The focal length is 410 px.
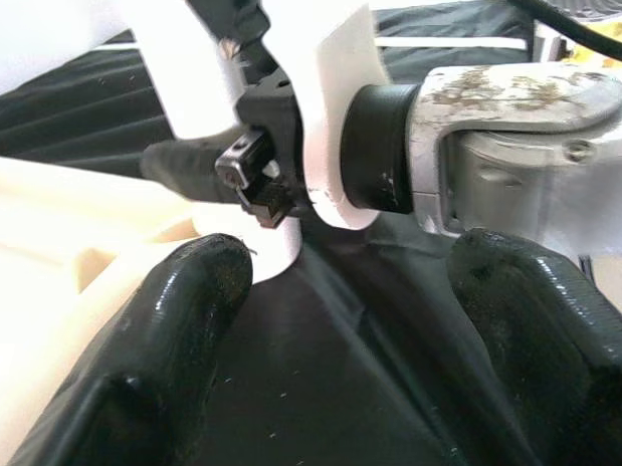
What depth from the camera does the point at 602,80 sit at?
0.337 feet

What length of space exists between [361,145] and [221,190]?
55mm

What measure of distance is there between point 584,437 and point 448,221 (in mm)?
77

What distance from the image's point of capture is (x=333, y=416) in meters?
0.182

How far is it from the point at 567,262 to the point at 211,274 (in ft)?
0.204

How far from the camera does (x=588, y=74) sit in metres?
0.106

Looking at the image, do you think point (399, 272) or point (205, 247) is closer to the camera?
point (205, 247)

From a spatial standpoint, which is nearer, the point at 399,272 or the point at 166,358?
the point at 166,358

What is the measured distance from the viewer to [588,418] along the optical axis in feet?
0.189

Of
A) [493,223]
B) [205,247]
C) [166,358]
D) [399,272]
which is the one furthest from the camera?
[399,272]

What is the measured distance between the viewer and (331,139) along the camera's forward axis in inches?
4.83

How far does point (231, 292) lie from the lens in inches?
3.38

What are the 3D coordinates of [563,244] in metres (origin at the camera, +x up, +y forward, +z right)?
(-0.003, 0.115, 0.072)

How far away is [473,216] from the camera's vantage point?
0.122 metres

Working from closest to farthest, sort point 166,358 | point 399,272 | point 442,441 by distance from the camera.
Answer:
point 166,358
point 442,441
point 399,272

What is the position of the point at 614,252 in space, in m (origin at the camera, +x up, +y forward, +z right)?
(-0.006, 0.113, 0.085)

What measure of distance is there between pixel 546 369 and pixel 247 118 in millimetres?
108

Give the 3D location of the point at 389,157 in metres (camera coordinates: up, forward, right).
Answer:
(0.022, 0.120, 0.023)

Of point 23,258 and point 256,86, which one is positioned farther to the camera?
point 23,258

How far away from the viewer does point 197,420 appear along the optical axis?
68 millimetres

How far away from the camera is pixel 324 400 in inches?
7.40

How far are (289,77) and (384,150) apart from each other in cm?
3.5

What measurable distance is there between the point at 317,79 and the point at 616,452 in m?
0.101
